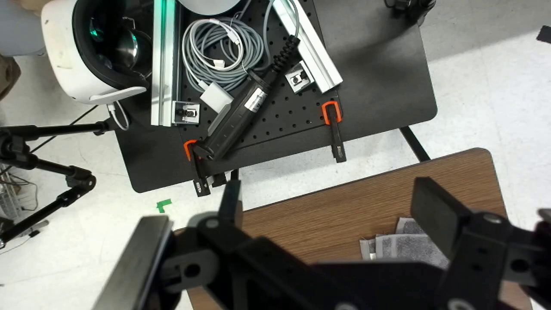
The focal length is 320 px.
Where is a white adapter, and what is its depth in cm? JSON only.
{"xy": [217, 97], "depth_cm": 56.8}
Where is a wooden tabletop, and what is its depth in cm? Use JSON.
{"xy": [301, 224], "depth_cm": 62.6}
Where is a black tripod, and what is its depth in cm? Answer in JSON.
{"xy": [20, 157], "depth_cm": 48.1}
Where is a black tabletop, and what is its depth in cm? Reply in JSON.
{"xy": [383, 82], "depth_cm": 56.4}
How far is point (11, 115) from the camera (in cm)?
149.2
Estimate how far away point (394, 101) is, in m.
0.566
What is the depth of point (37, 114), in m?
1.470
